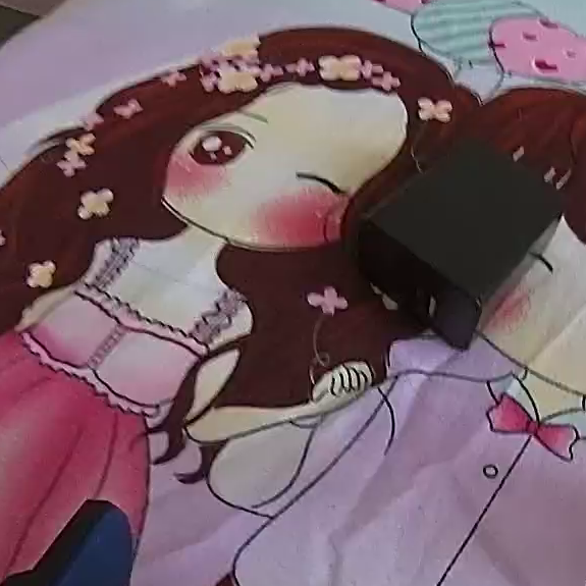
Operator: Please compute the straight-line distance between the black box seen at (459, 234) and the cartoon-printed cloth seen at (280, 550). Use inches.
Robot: 3.7
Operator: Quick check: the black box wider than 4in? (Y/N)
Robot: N.
